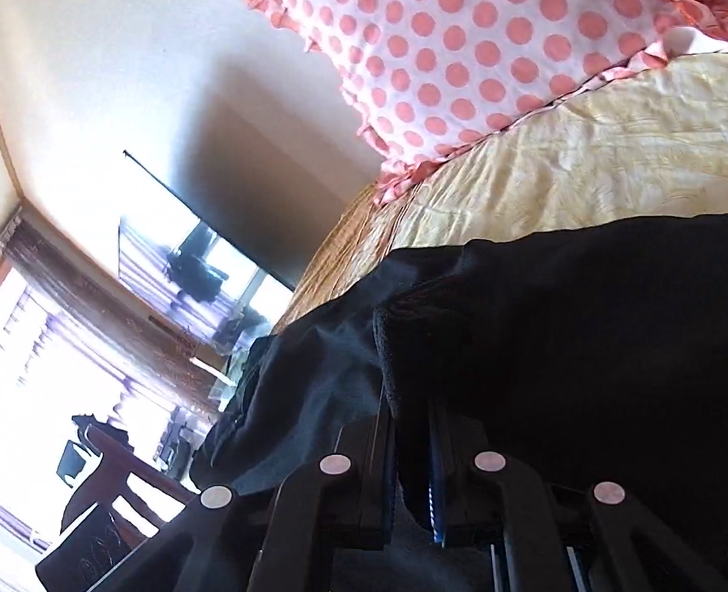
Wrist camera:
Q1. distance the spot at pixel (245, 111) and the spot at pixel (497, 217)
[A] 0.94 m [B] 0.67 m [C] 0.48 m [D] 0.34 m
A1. [B] 0.67 m

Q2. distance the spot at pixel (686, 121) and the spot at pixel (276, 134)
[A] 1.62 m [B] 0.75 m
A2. [B] 0.75 m

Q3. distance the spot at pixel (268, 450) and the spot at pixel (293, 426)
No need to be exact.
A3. 0.04 m

